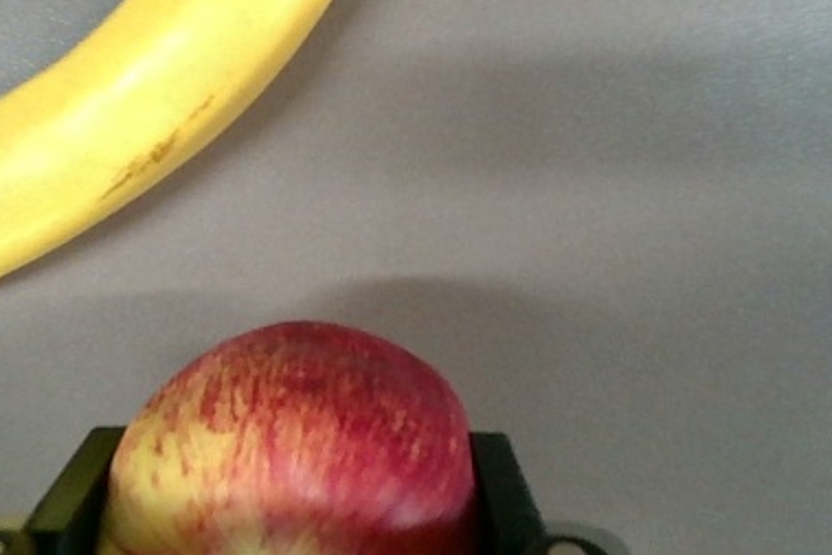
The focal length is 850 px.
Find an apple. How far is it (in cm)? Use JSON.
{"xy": [288, 547], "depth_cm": 12.3}
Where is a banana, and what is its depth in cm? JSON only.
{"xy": [9, 180], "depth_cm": 17.9}
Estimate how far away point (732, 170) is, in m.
0.213
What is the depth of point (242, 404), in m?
0.132
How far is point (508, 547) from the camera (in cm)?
12.2
